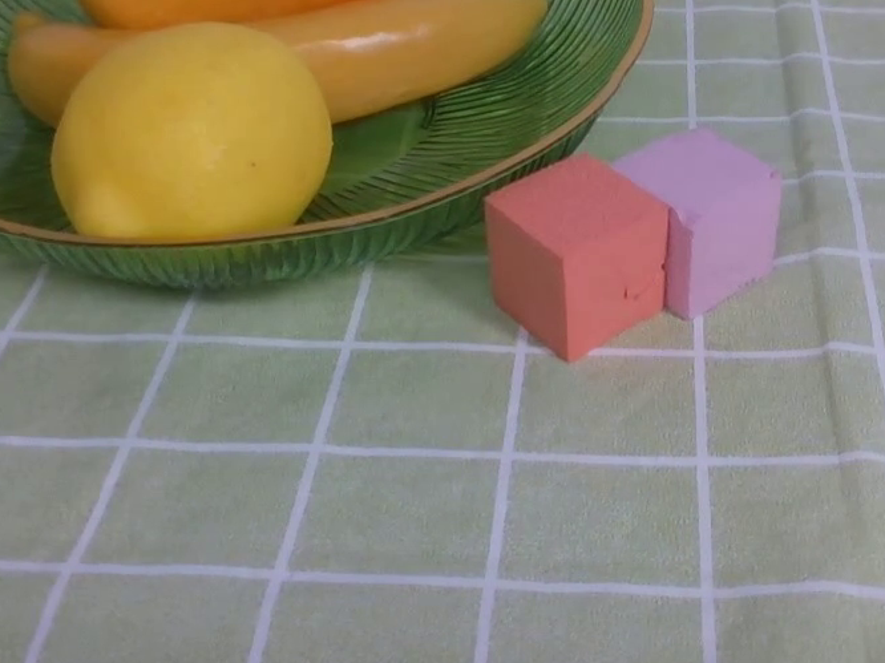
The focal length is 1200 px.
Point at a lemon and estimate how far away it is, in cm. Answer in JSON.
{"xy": [193, 136], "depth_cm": 29.8}
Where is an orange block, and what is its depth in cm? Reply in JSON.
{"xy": [577, 229], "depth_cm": 30.5}
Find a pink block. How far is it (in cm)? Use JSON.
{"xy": [690, 169], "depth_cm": 32.6}
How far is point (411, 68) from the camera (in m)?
0.385
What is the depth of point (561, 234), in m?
0.303
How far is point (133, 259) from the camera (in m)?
0.311
